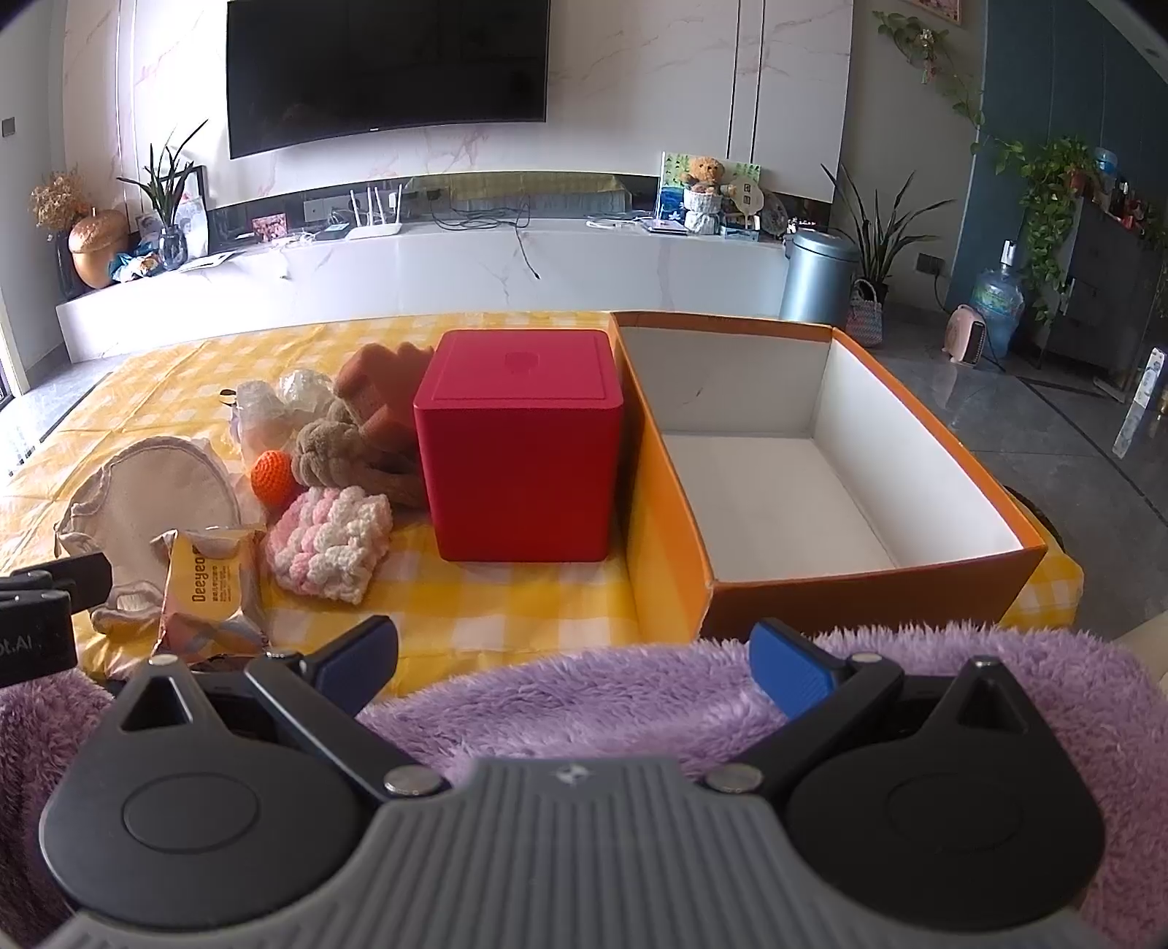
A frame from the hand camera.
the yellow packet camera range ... 26.2 centimetres.
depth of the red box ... 29.5 centimetres.
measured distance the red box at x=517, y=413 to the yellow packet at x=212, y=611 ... 21.2 centimetres.
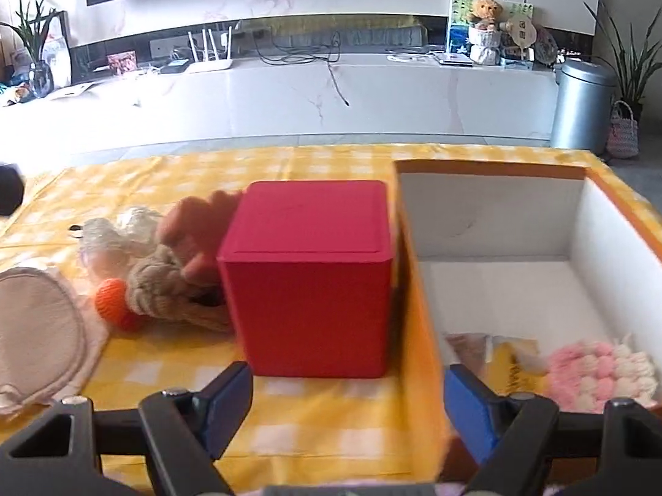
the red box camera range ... 30.3 centimetres.
